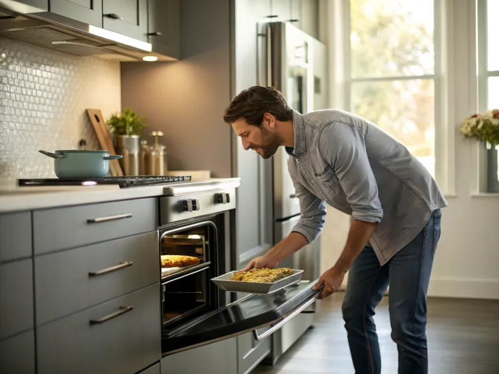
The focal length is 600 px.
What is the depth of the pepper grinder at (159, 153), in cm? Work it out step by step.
Opposite edges: (158, 130), (159, 175)
Actual size ≈ 21.7 cm
Apparent size = √((159 - 158)² + (175 - 130)²) = 45 px
Distance from the camera = focal length · actual size / apparent size = 600 · 21.7 / 45 = 289.3 cm
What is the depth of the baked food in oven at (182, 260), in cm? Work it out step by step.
Opposite edges: (160, 261), (199, 261)
Actual size ≈ 15.4 cm
Apparent size = 199 - 160 = 39 px
Distance from the camera = focal length · actual size / apparent size = 600 · 15.4 / 39 = 236.9 cm
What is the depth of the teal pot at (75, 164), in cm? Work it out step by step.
Opposite edges: (46, 155), (121, 155)
Actual size ≈ 27.5 cm
Apparent size = 121 - 46 = 75 px
Distance from the camera = focal length · actual size / apparent size = 600 · 27.5 / 75 = 220.0 cm
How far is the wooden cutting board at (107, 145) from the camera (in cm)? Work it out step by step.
Opposite edges: (92, 108), (118, 176)
Actual size ≈ 35.4 cm
Apparent size = √((118 - 92)² + (176 - 108)²) = 73 px
Distance from the camera = focal length · actual size / apparent size = 600 · 35.4 / 73 = 291.0 cm
